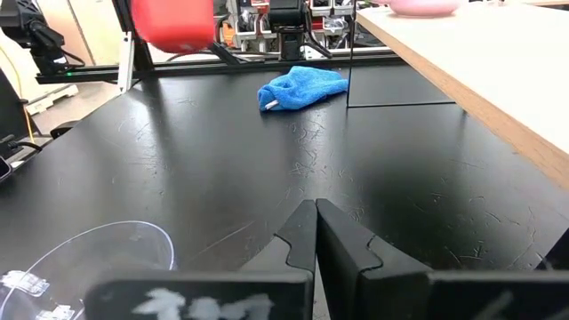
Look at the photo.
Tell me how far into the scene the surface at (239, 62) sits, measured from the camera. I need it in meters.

0.684 m

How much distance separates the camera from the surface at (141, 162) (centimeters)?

37.8 cm

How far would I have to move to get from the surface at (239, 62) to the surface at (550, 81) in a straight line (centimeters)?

62.5 cm

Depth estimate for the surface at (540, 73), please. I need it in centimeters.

15.3 cm

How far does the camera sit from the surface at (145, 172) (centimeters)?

35.6 cm

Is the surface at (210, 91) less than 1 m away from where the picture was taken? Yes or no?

yes

